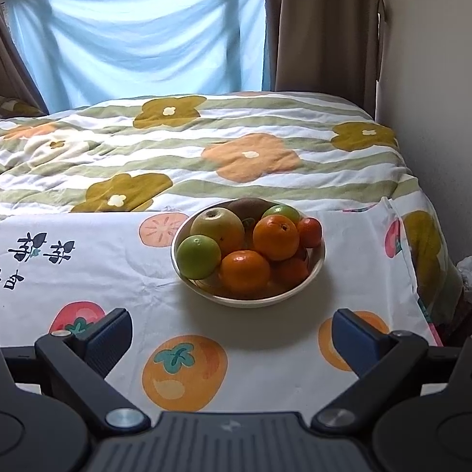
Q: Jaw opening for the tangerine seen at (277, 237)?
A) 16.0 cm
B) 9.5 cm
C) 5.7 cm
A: C
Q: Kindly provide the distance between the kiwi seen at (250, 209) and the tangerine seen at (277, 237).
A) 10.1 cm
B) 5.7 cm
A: A
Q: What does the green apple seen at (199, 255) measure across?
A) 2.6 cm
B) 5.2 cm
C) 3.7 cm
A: B
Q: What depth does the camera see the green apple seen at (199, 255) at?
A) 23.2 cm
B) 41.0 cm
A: B
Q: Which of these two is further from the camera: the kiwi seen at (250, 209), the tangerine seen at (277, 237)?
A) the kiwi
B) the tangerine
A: A
